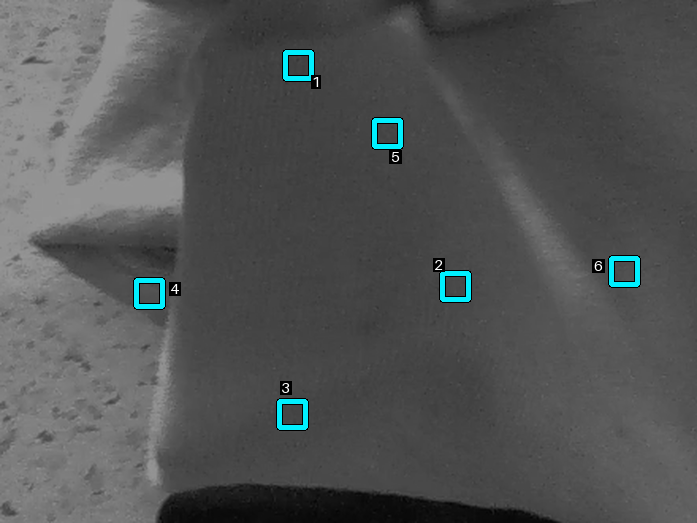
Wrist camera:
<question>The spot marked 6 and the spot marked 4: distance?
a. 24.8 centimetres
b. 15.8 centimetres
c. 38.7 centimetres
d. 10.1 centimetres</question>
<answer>d</answer>
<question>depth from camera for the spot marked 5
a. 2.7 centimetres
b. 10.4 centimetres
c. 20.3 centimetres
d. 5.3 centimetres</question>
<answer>b</answer>
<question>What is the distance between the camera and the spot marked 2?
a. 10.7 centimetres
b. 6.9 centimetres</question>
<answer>a</answer>
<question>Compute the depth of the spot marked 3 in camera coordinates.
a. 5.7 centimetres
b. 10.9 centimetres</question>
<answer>b</answer>
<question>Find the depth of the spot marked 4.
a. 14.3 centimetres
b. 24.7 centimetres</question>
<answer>a</answer>
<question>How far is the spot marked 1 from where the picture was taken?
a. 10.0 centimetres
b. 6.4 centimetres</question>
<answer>a</answer>
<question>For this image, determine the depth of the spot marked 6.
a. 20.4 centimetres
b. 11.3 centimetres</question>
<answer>b</answer>
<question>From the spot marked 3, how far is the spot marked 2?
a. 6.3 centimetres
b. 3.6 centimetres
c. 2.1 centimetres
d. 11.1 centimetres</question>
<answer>b</answer>
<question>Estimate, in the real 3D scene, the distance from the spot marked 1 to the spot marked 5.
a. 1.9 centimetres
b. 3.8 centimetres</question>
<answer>a</answer>
